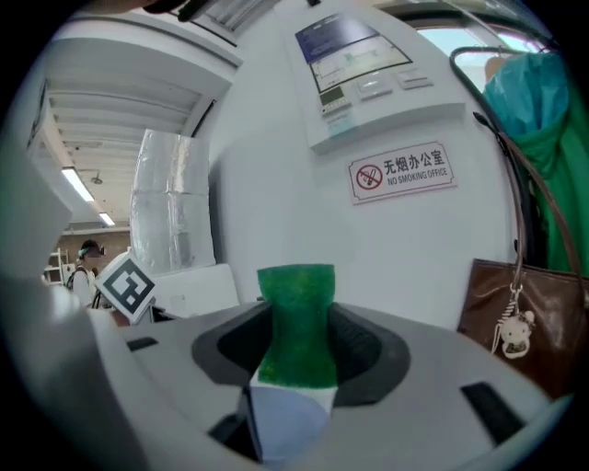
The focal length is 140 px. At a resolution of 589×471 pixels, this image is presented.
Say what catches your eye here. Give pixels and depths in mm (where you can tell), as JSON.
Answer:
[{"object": "no-smoking sign", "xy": [403, 173], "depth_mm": 265}, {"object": "plush keychain", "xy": [525, 322]}]

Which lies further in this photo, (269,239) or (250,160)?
(250,160)

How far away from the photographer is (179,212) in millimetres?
503

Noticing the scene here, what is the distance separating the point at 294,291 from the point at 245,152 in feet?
2.314

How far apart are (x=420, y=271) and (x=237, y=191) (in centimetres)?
73.1

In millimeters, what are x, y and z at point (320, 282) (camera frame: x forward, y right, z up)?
(95, 16, -34)

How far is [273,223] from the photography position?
19.31 inches

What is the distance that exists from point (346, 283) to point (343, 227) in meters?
0.151

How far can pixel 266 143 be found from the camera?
0.506 meters

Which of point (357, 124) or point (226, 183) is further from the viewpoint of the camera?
point (226, 183)

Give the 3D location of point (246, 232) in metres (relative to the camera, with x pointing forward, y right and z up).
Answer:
(0.578, -0.226, 0.011)

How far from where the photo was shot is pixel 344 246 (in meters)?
0.355

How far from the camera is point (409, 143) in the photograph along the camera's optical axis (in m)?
0.246

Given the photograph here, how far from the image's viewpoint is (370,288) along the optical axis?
316mm

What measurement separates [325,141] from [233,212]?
51.5cm

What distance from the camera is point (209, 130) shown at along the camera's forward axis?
91.1cm

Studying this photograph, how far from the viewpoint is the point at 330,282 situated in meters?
0.098

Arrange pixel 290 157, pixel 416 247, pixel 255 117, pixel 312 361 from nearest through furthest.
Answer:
pixel 312 361 < pixel 416 247 < pixel 290 157 < pixel 255 117
